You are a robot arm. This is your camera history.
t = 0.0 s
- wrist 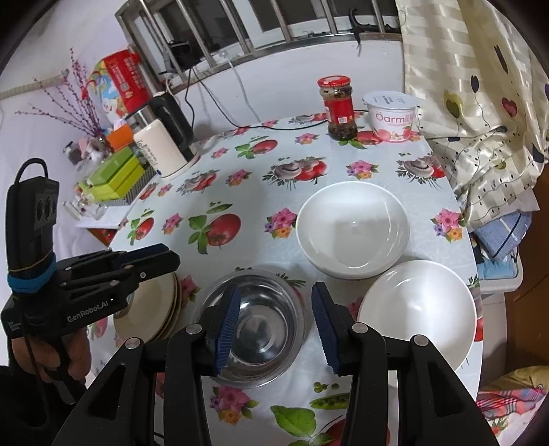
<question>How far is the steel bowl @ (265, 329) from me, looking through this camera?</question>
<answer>8.9 in</answer>
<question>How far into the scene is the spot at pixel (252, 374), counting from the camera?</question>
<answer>7.1 in</answer>
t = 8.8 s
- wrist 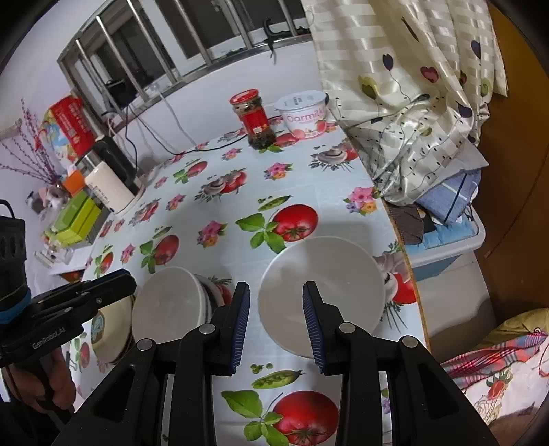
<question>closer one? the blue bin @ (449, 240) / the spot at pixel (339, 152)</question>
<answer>the spot at pixel (339, 152)</answer>
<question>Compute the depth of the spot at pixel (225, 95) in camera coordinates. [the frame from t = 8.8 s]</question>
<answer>22.8 in</answer>
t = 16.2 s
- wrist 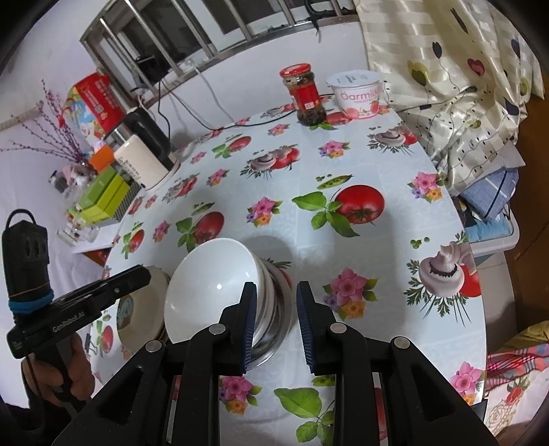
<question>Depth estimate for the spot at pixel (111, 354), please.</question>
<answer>11.3 in</answer>
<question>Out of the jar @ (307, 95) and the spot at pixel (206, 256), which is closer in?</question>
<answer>the spot at pixel (206, 256)</answer>
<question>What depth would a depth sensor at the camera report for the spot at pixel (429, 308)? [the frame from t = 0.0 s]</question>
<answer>6.0 in</answer>
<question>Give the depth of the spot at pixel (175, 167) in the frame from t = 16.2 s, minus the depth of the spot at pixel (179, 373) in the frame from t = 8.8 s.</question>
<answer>20.2 in</answer>
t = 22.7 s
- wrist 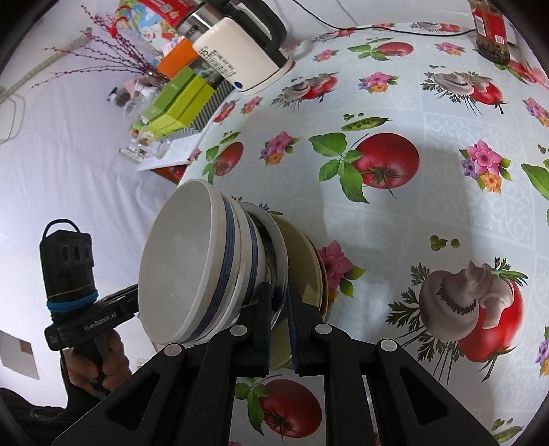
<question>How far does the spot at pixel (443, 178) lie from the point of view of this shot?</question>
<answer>5.2 in</answer>
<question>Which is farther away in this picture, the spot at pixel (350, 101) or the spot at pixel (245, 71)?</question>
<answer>the spot at pixel (245, 71)</answer>
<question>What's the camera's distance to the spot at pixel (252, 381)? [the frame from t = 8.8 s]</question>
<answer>7.5 in</answer>
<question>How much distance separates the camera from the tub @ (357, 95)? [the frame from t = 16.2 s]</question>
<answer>12.6 in</answer>
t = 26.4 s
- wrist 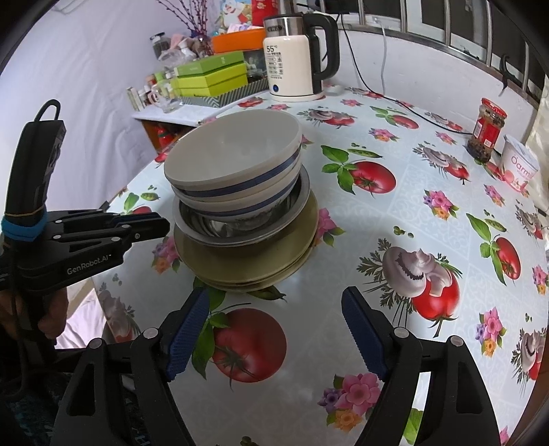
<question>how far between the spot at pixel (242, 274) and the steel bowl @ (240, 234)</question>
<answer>1.3 in</answer>
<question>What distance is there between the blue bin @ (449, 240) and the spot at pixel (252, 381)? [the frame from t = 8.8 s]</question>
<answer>25.6 in</answer>
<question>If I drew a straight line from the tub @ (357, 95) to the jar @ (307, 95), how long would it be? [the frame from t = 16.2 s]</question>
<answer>3.9 in</answer>
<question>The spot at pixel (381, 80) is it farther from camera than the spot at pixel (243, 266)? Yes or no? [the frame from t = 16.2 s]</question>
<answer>yes</answer>
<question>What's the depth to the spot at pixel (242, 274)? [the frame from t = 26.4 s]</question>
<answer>6.6 in</answer>
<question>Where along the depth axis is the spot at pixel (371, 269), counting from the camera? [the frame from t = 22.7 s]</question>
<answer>6.0 in</answer>
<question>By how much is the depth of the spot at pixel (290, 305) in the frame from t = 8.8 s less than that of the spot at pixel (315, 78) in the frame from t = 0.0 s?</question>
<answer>12.8 in</answer>
